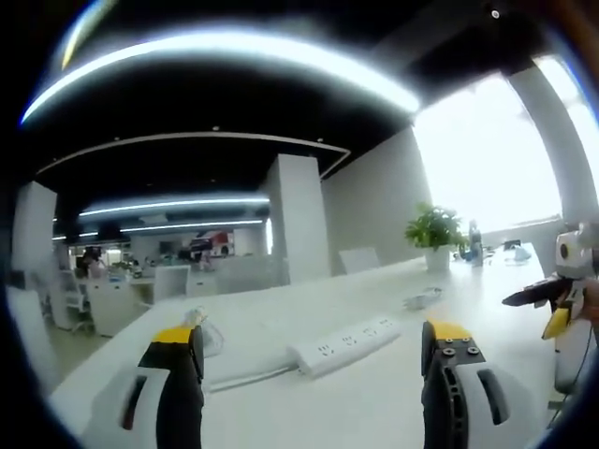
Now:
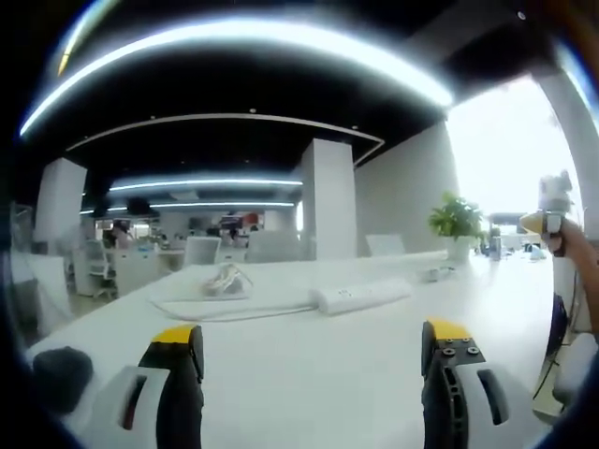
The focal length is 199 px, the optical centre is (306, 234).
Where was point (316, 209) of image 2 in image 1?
[286, 226]
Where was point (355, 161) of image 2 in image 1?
[321, 174]
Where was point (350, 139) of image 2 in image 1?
[315, 152]
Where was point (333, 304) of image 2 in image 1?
[315, 366]
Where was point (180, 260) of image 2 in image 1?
[152, 290]
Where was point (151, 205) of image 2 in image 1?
[121, 229]
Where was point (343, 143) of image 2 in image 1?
[308, 157]
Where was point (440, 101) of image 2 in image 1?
[407, 107]
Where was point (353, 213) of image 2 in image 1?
[323, 227]
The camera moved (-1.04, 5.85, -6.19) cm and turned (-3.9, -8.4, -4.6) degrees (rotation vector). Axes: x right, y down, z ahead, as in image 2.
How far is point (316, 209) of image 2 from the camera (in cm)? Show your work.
Match in image 1: (286, 226)
Lens distortion: small
With the camera's turn undone = (286, 226) rotated by (3.9, 8.4, 4.6) degrees = (316, 212)
Parallax in y = 212 − 209 = 3 px, too small to triangulate
Depth ≈ 295.8 cm
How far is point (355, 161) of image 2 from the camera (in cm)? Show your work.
Match in image 1: (321, 174)
Lens distortion: small
With the camera's turn undone = (321, 174) rotated by (3.9, 8.4, 4.6) degrees = (357, 160)
Parallax in x = 357 − 355 = 2 px, too small to triangulate
Depth ≈ 352.2 cm
